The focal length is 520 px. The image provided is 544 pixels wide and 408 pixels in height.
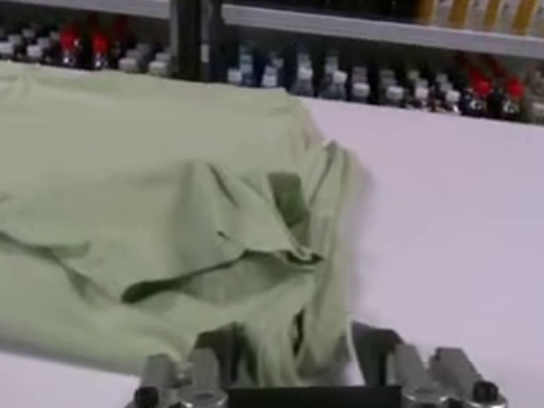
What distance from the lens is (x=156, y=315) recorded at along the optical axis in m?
0.25

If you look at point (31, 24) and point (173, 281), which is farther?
point (31, 24)

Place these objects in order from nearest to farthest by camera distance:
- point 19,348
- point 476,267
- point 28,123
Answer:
point 19,348 → point 476,267 → point 28,123

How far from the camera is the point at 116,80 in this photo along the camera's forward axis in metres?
0.49

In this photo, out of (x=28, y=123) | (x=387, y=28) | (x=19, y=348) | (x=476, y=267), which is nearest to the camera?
(x=19, y=348)

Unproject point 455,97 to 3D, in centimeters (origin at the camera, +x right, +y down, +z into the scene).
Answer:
(43.7, -25.3, 122.6)

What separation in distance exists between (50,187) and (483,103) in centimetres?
112.4

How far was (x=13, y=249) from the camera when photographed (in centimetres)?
28.1

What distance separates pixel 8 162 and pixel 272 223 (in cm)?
20.8

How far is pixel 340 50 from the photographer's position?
1388 mm

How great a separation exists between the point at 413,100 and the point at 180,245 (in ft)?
3.50

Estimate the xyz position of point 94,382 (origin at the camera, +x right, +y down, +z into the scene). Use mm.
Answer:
(-76, 76, 218)

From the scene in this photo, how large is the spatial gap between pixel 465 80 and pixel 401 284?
1.14 metres

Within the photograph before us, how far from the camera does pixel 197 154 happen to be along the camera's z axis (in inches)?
15.71

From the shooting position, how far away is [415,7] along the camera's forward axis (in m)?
1.17

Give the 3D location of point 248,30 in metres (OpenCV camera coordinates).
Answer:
(-0.060, -0.450, 1.366)

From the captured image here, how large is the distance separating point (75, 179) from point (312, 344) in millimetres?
198

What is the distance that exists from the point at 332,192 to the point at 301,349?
12.1cm

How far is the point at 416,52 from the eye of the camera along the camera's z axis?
1.40 meters

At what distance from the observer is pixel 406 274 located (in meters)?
0.29

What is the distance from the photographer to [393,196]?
1.204 feet

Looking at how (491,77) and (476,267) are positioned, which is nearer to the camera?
(476,267)

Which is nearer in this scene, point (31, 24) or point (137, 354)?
point (137, 354)
